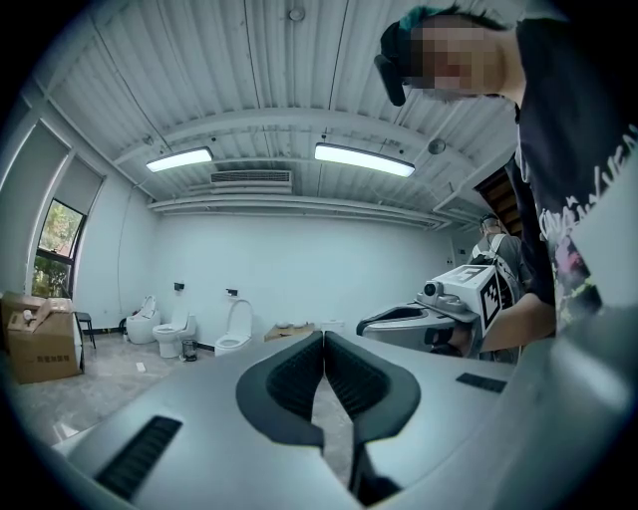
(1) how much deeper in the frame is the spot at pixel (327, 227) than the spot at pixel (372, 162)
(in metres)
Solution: 1.33
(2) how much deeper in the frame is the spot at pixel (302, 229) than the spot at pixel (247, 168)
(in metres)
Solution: 0.69
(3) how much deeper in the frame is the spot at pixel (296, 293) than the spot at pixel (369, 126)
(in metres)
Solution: 1.32
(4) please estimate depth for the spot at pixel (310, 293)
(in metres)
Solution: 2.60
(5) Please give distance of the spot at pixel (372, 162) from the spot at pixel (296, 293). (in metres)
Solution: 2.27
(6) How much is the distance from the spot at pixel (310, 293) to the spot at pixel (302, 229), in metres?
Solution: 1.20
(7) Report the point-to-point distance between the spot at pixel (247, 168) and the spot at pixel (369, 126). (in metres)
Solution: 1.92
